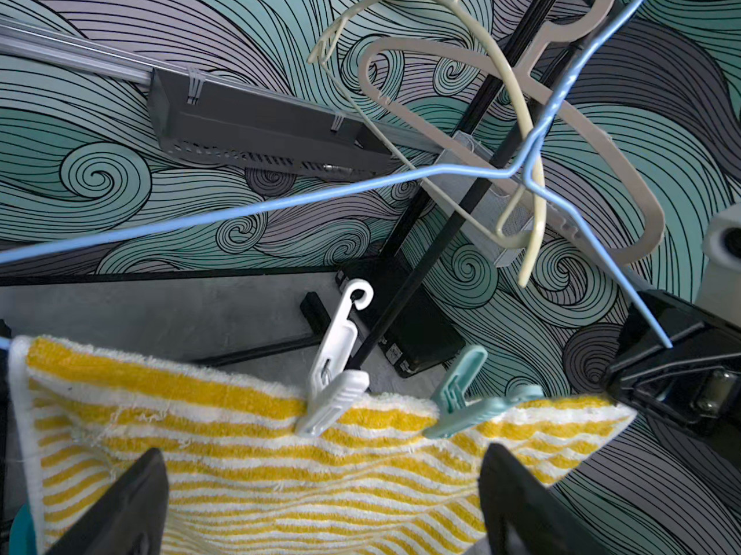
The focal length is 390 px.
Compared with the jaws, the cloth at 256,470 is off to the left.
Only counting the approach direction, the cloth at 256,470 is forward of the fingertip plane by 5.2cm.
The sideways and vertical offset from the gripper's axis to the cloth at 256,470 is 3.1cm to the left and 8.3cm down.
